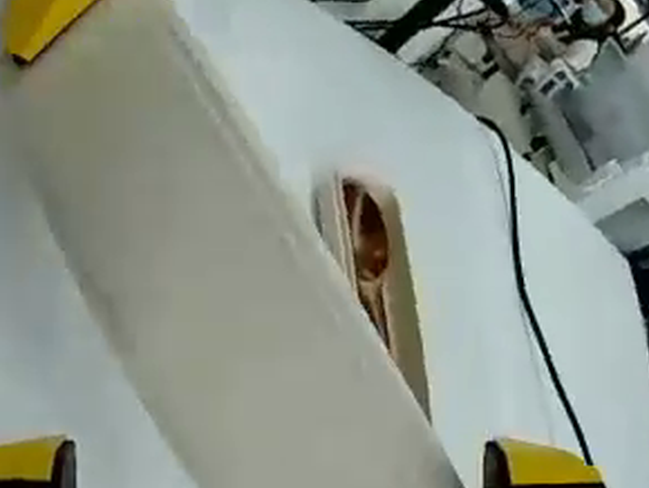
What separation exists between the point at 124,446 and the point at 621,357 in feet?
2.37

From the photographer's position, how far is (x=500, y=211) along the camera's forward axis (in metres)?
0.46

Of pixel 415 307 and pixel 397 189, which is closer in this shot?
pixel 415 307

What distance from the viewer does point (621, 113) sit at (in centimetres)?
252.7

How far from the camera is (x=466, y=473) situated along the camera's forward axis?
28.1cm

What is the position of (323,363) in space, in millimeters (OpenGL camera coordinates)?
(0, -24, -93)

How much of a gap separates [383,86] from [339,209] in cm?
18.7

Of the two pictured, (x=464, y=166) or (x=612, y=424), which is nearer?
(x=464, y=166)

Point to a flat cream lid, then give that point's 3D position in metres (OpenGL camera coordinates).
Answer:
(245, 363), at (-0.016, -0.024, -0.092)

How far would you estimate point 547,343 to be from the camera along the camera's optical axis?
0.43 meters

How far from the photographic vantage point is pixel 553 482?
0.284ft

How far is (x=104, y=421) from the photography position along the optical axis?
0.16m

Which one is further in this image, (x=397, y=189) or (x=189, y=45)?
(x=397, y=189)

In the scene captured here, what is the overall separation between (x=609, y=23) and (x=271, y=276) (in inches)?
98.34

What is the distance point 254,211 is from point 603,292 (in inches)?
28.49

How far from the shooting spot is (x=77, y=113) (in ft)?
0.31

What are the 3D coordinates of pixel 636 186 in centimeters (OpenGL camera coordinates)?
(241.7, 42.1, -305.0)

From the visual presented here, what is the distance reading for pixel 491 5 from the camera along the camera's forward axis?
408 mm
